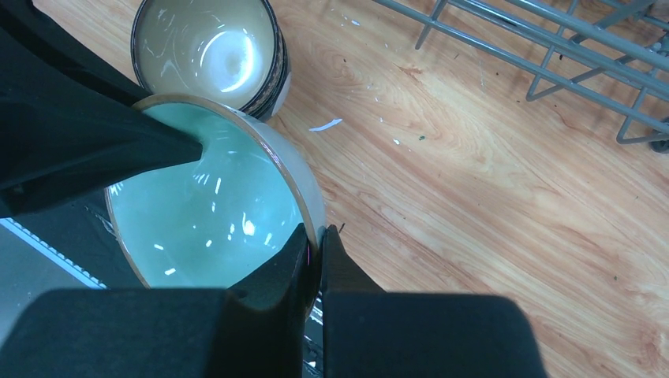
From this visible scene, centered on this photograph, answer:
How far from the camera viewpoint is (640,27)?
32.5cm

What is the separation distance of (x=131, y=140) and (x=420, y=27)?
294mm

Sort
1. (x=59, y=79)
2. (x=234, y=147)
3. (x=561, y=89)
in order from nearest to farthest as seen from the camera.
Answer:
(x=59, y=79)
(x=234, y=147)
(x=561, y=89)

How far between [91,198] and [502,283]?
0.420 meters

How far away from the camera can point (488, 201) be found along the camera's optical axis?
33.3cm

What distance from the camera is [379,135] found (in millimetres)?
336

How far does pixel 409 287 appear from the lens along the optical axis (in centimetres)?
33.6

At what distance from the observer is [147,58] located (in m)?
0.254

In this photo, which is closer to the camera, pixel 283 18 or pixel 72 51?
pixel 72 51

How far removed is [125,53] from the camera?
0.343 metres

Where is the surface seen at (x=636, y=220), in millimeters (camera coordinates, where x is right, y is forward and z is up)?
(299, 329, -33)

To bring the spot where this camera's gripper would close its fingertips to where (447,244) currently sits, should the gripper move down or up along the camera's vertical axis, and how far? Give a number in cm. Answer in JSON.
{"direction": "down", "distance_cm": 3.7}

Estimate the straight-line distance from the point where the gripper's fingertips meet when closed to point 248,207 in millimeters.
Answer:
50

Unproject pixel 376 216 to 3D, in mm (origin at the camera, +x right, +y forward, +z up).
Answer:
(45, 337, -29)

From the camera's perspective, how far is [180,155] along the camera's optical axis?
6.54 inches

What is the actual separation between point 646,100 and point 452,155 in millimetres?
194

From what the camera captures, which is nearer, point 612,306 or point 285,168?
point 285,168

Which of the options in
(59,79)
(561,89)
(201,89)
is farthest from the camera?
(561,89)

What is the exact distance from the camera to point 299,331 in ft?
0.306

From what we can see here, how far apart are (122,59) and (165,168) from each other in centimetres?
24.6

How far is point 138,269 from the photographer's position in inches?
6.69

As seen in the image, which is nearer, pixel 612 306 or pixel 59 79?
pixel 59 79

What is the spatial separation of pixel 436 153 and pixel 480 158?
4.4cm

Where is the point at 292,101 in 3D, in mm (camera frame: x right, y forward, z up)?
(-39, 338, 86)

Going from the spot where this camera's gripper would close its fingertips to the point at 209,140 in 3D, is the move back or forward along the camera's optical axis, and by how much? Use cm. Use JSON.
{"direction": "forward", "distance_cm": 1.9}

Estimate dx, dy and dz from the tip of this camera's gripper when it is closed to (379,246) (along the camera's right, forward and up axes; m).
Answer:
(0.053, 0.188, -0.040)

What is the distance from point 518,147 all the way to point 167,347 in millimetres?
365
